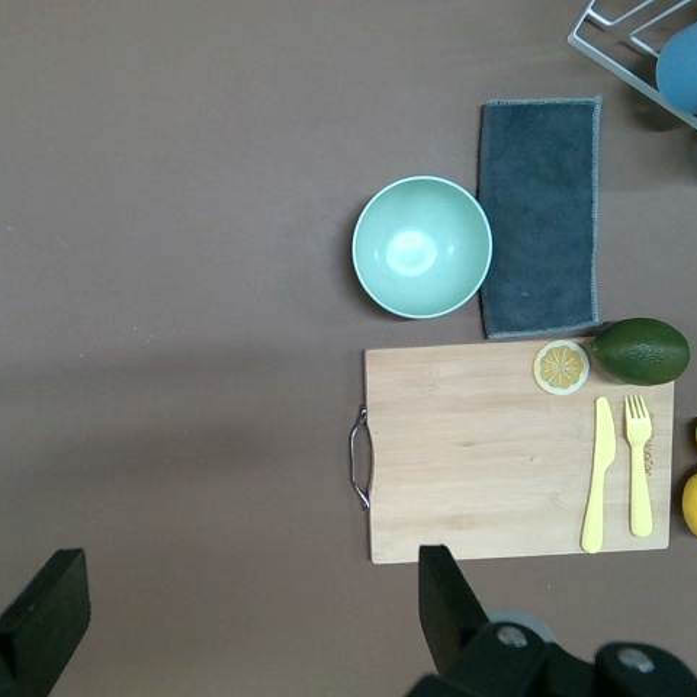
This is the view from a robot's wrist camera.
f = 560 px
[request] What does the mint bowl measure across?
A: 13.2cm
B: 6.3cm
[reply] A
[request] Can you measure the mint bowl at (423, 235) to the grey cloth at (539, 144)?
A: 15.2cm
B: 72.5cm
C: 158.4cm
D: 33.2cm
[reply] A
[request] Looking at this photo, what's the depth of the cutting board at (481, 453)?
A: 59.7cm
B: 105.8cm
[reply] A
